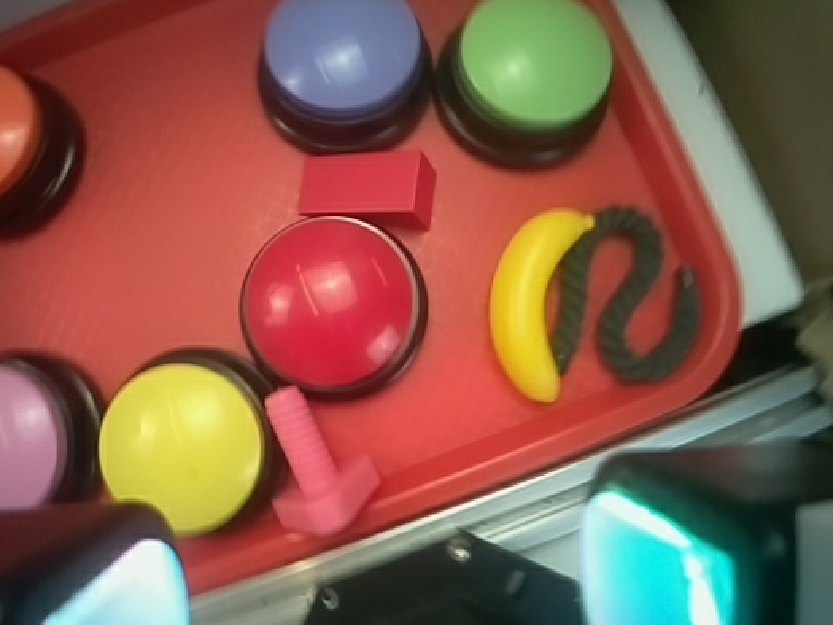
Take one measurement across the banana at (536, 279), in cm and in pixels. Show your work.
True span ≈ 8.2 cm
Edge pixels: (515, 386), (551, 210)
Span in the image = √((551 − 515)² + (386 − 210)²) = 180 px
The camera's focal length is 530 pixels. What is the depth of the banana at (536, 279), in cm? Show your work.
Depth = focal length × true span / span in the image = 530 × 8.2 / 180 = 24.1 cm
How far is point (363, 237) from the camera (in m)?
0.227
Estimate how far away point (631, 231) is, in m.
0.252
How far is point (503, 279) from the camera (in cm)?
23.6
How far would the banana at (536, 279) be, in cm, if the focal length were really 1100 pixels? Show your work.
Depth = focal length × true span / span in the image = 1100 × 8.2 / 180 = 50.1 cm
